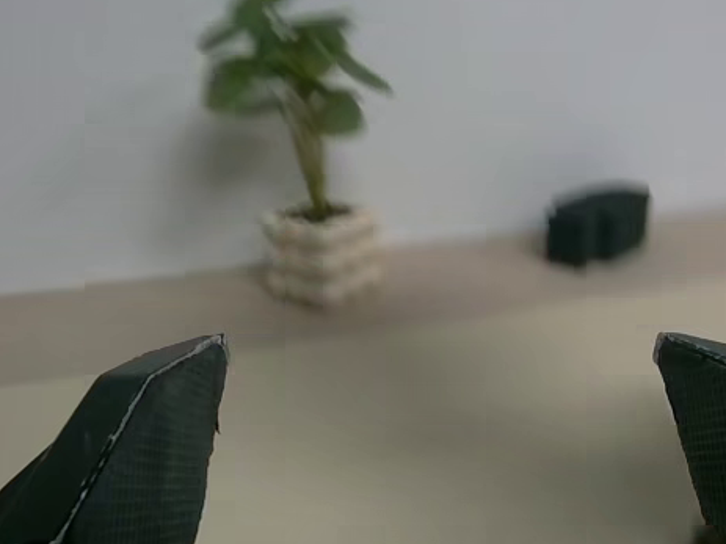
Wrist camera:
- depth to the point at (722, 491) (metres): 0.081
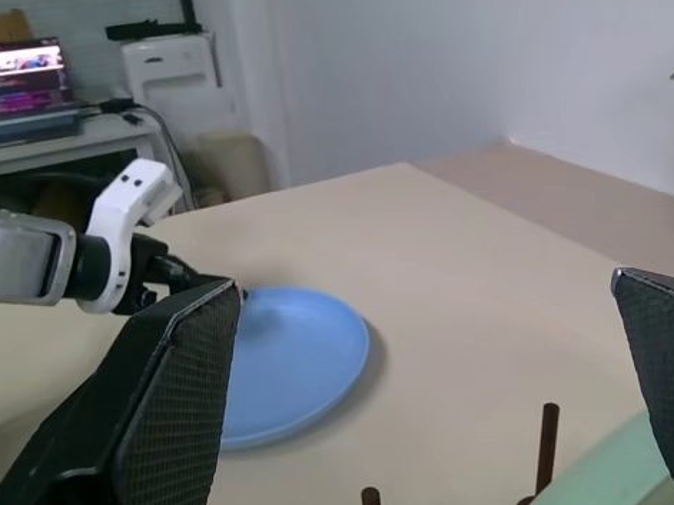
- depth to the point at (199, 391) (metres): 0.081
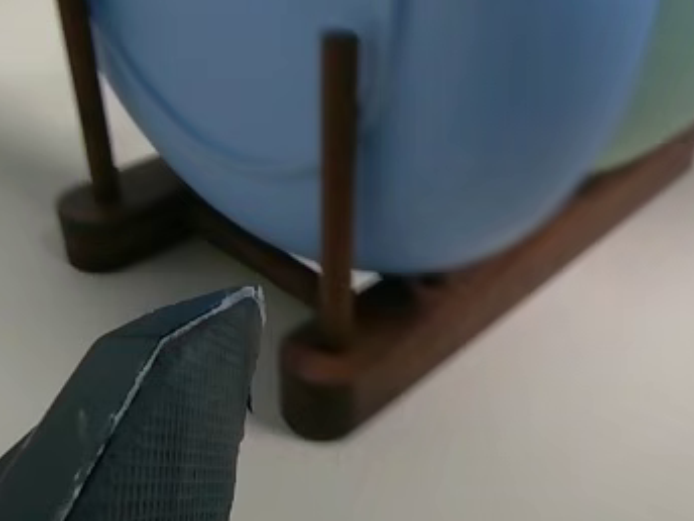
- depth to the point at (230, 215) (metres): 0.226
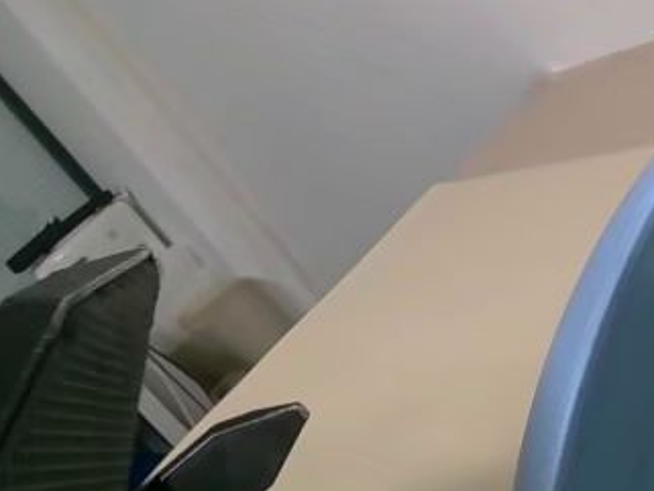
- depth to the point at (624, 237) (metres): 0.098
